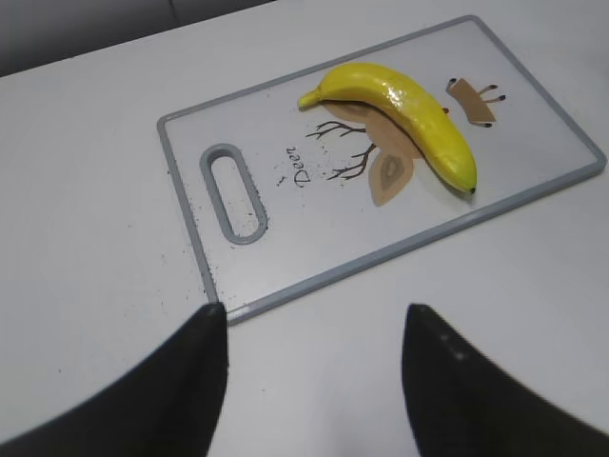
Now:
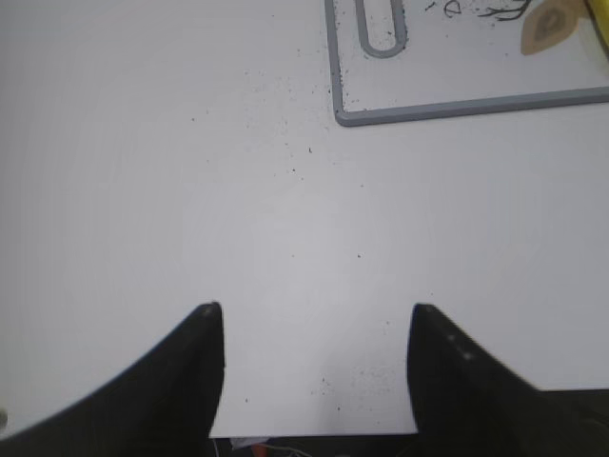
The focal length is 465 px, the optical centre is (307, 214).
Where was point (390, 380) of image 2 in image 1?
out of view
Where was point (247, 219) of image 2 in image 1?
out of view
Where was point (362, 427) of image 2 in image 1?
out of view
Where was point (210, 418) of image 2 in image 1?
on the gripper
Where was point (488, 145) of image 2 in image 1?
[374, 305]
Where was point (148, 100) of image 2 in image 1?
[7, 359]
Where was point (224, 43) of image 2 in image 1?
[81, 270]
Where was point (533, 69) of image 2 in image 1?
[389, 218]
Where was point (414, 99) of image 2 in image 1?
[290, 278]
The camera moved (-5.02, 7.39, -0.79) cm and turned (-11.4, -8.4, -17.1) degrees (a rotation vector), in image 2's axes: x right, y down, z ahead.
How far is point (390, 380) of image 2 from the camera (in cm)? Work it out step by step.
In image 1: out of view, so can't triangulate
Depth ≈ 32.4 cm
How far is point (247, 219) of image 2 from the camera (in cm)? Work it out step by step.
In image 1: out of view, so can't triangulate
Depth ≈ 37.6 cm
